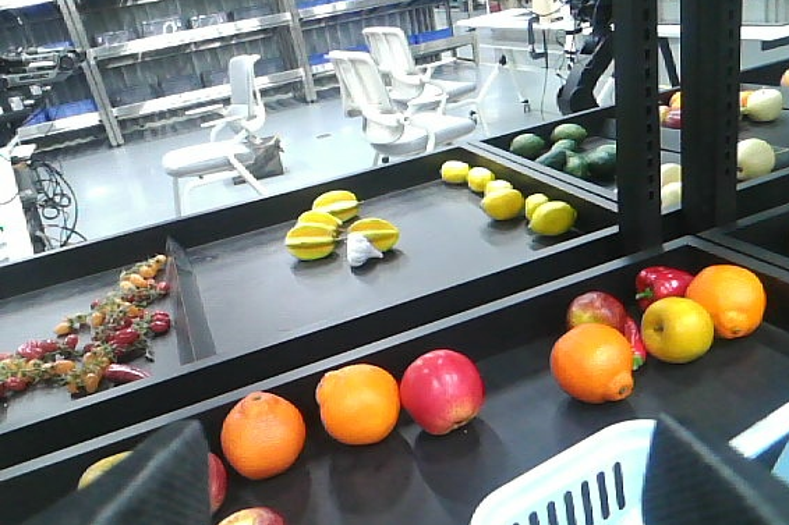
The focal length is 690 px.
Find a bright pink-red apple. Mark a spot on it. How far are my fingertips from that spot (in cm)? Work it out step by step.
Where the fingertips would meet: pixel (432, 461), depth ≈ 12.0 cm
Bright pink-red apple: pixel (441, 386), depth ≈ 75.2 cm
Ahead = object depth − fingertip depth = 75.2 − 12.0 = 63.2 cm
Right of the fingertips ≈ 1.0 cm
Down from the fingertips ≈ 7.6 cm
Distance = √(ahead² + right² + down²) = √(63.2² + 1.0² + 7.6²) = 63.7 cm
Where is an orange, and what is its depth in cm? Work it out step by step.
Pixel: (265, 431)
Opposite edges: (232, 466), (292, 406)
Apparent span = √((292 − 232)² + (466 − 406)²) = 85 px
Physical span ≈ 8.8 cm
Depth = focal length × physical span / apparent span = 690 × 8.8 / 85 = 71.4 cm
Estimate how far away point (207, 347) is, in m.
1.049
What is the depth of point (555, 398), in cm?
82.3
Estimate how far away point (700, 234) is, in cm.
102.2
